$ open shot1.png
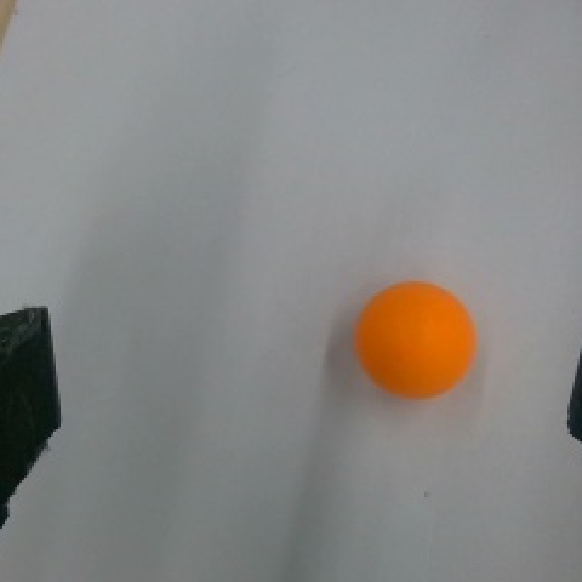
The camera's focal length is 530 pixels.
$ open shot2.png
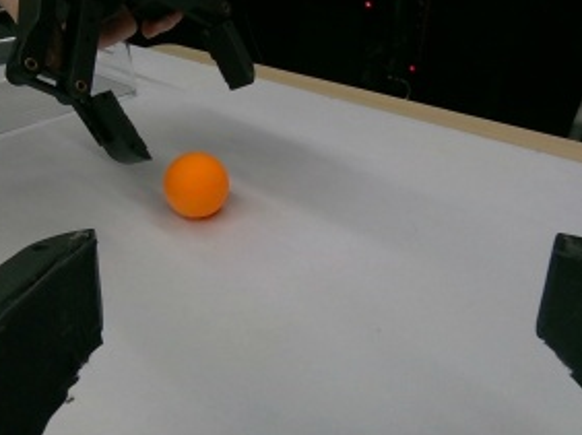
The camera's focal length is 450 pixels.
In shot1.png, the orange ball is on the right.
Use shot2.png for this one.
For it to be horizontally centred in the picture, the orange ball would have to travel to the right.
